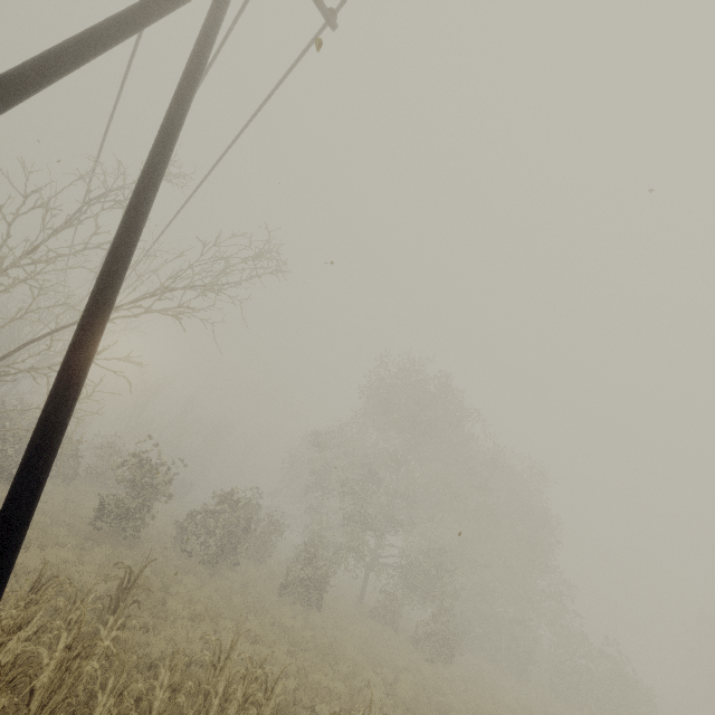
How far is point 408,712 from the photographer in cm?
1193

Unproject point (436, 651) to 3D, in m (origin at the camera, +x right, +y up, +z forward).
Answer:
(4.24, -15.86, 19.27)

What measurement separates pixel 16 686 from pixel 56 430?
436cm

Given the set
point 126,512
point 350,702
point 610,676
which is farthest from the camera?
point 610,676

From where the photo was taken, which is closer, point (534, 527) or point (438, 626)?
point (438, 626)

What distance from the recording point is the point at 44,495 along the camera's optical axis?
1655 cm

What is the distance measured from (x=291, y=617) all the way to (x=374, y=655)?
4057 millimetres

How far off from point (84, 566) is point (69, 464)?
12548mm

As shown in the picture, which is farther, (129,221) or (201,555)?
(201,555)

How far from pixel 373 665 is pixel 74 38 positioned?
18.1m

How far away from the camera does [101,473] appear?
79.2 ft

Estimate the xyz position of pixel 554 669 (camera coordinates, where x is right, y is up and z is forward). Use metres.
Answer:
(12.99, -20.57, 23.55)

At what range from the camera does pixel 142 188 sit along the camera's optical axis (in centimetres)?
433

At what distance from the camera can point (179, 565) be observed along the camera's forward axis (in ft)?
47.1

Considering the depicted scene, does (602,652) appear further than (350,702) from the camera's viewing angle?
Yes

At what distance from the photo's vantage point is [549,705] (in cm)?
1923

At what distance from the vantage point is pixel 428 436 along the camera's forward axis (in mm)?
27375

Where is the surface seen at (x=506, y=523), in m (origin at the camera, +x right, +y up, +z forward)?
(10.76, -11.96, 25.78)

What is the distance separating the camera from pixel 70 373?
12.3ft

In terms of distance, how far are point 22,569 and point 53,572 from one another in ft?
2.57

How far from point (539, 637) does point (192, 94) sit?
31649mm

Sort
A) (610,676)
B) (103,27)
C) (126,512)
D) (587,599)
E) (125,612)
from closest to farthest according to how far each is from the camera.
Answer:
(103,27)
(125,612)
(126,512)
(610,676)
(587,599)
